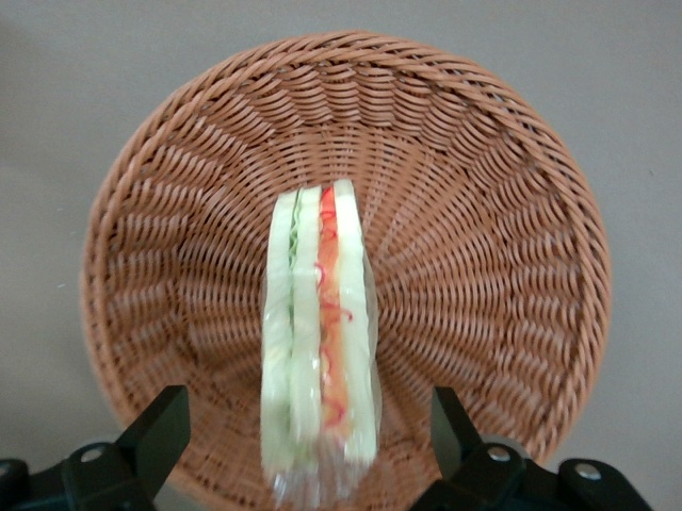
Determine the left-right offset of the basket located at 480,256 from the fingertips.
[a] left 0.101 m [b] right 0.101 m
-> b
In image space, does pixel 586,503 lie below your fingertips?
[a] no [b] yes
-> b
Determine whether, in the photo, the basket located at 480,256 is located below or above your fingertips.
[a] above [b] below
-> a
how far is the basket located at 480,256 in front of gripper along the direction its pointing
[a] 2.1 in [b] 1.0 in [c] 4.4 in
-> c
